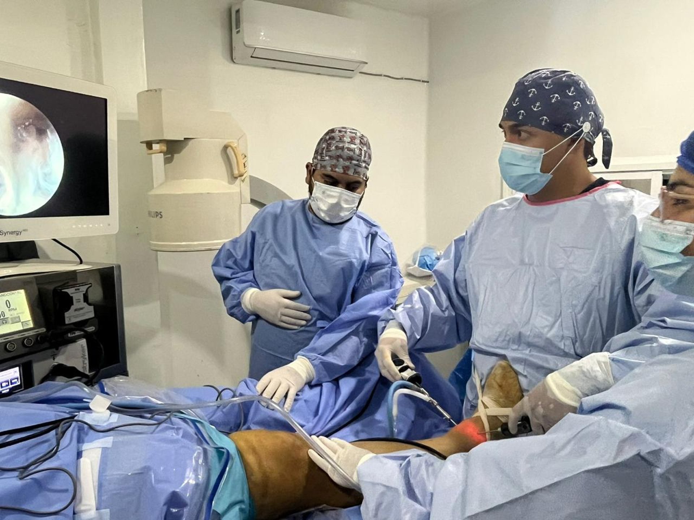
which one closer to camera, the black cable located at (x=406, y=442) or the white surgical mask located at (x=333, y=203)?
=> the black cable
